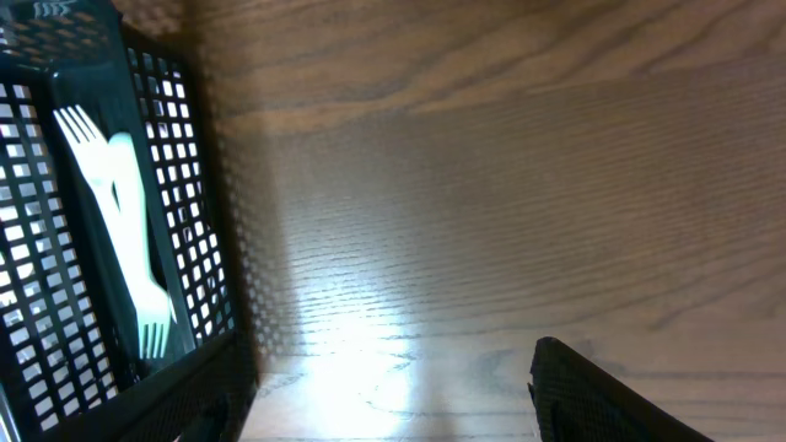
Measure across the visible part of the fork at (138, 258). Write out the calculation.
Actual size ≈ 16.5 cm
Opposite edges: (89, 117), (166, 337)
Size in the image = √((166 - 89)² + (337 - 117)²) = 233 px
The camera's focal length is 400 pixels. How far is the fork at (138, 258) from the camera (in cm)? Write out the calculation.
Distance from the camera = focal length · actual size / size in the image = 400 · 16.5 / 233 = 28.3 cm
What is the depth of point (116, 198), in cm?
27.9
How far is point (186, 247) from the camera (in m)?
0.23
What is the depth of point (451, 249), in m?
0.28
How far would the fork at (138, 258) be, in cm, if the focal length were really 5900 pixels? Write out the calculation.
Distance from the camera = focal length · actual size / size in the image = 5900 · 16.5 / 233 = 417.8 cm
